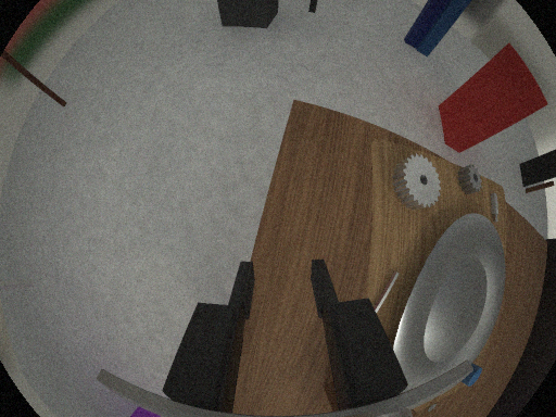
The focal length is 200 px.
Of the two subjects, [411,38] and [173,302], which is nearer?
[173,302]

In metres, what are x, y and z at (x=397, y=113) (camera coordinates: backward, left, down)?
(-0.955, -0.737, -0.583)

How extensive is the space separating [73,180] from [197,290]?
3.910 ft

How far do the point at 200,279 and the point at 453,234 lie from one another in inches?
34.52

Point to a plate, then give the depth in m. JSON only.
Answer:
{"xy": [446, 297], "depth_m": 0.157}

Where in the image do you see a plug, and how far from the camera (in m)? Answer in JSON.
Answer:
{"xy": [494, 206], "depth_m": 0.173}

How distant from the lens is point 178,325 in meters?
0.75

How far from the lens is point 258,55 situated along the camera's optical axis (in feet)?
3.21

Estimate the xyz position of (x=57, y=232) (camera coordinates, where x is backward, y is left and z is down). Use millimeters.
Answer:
(-761, 1598, 177)

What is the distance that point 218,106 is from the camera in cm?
91.0

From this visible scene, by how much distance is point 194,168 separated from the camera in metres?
0.86

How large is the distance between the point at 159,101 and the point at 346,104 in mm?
1099

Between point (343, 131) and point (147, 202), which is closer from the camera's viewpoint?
point (343, 131)

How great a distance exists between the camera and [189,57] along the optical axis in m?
0.97

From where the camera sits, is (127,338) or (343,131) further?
(127,338)

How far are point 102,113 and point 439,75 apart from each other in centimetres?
280.6

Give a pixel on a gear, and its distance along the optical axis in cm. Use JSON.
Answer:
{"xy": [412, 184], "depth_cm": 15.6}

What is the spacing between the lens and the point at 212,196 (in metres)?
0.84

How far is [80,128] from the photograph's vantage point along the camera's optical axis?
0.88m

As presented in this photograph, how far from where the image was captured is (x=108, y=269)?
0.76 metres
